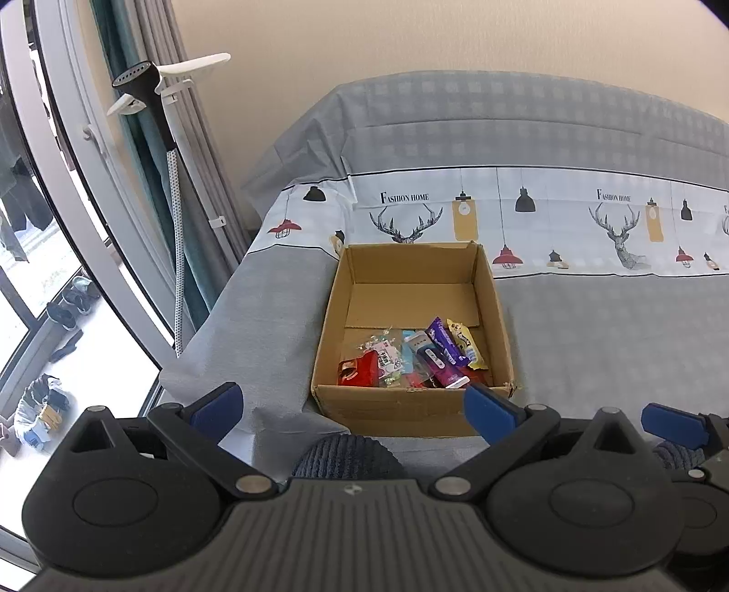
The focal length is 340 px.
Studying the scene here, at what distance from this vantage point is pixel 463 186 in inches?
32.35

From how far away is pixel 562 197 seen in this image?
0.761 meters

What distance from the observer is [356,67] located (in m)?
0.811

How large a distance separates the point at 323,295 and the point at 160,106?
64.5 cm

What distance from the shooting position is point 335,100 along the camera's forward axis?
31.03 inches

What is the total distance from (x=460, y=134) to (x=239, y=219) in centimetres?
80.7

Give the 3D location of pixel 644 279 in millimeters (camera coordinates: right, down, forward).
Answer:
(762, -73, 653)

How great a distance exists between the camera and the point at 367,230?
0.886 metres

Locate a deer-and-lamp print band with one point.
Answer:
(524,219)

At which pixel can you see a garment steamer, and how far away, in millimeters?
(169, 150), 729 millimeters

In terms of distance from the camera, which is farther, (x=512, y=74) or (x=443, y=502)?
(x=512, y=74)

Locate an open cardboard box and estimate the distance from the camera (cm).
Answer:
[410,410], 45.4 cm

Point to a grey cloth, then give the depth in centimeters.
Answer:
(615, 328), 57.8 centimeters

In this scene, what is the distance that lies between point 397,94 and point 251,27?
537 millimetres

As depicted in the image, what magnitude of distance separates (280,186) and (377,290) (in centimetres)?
45.6

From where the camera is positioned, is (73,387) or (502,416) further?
(73,387)

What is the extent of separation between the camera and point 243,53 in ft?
2.688

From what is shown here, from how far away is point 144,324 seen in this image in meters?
1.015

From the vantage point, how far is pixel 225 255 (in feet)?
3.481

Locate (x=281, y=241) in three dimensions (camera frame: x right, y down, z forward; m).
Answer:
(-0.156, -0.138, 0.693)
